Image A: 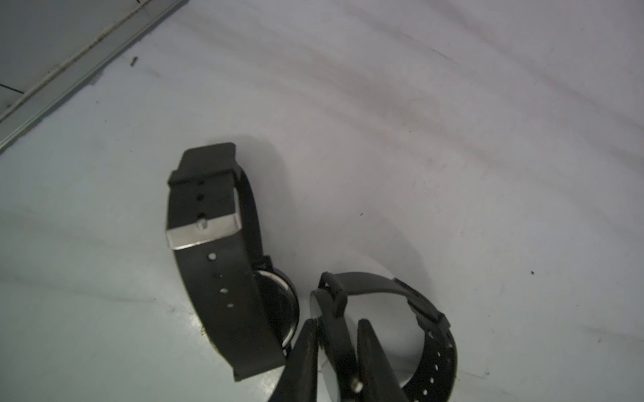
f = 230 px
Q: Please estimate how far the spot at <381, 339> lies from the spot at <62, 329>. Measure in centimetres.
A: ~26.0cm
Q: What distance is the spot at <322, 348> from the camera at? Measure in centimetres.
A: ~9.6cm
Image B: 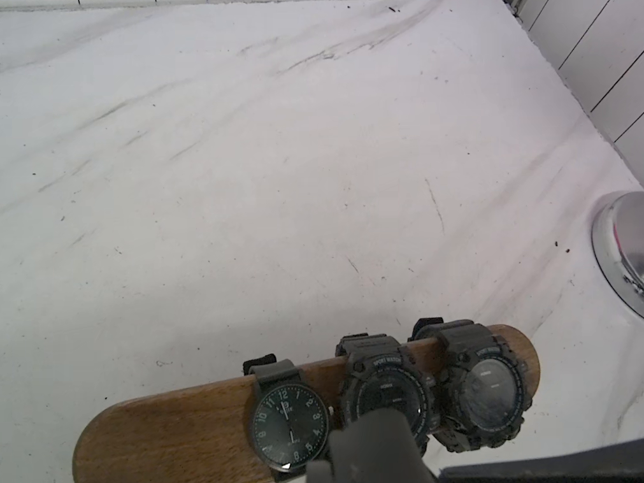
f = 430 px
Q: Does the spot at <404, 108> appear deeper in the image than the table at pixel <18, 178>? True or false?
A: True
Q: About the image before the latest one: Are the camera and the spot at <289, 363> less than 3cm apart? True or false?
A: False
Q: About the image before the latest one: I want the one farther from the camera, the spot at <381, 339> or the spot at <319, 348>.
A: The spot at <381, 339>
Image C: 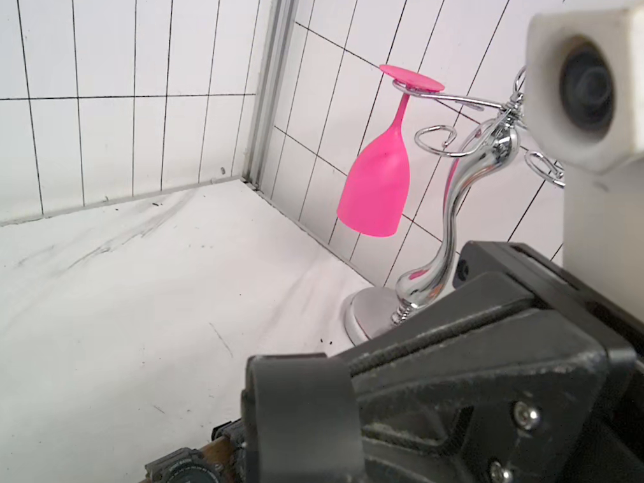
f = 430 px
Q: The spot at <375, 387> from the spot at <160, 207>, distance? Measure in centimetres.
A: ~61.2cm
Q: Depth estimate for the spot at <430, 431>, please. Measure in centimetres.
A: ~13.0cm
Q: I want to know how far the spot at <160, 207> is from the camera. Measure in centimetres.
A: ~65.3cm
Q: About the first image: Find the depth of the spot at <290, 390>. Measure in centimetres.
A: ~6.0cm
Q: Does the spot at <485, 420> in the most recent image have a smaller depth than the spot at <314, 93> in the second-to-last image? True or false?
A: True
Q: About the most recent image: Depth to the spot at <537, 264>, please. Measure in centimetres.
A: ~14.1cm
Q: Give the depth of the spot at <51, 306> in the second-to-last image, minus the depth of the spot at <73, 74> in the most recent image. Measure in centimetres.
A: -31.6cm
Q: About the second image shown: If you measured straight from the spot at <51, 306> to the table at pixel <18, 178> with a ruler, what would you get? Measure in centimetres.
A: ~8.9cm
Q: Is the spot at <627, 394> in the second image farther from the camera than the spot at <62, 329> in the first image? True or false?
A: True
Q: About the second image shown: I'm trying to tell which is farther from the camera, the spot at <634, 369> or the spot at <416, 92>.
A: The spot at <416, 92>
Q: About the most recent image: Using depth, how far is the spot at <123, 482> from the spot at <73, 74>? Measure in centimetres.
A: ~47.5cm
